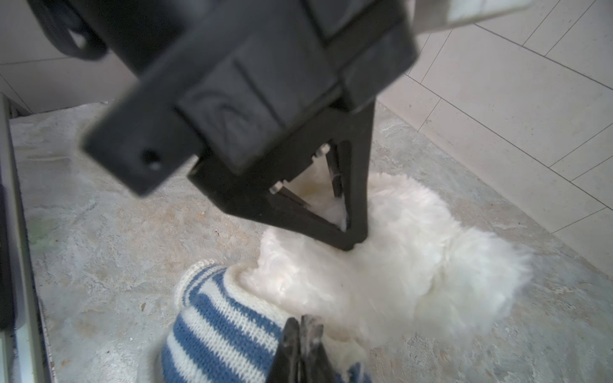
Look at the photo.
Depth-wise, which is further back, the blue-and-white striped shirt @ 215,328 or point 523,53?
Point 523,53, I'd say.

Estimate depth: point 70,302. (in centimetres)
Estimated at 23.6 centimetres.

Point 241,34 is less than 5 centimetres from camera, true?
yes

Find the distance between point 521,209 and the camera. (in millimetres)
That's 459 millimetres.

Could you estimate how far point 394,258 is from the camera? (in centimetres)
It's 11.1 centimetres away.

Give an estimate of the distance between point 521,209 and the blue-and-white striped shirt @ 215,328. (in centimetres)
They're about 63.1 centimetres apart.

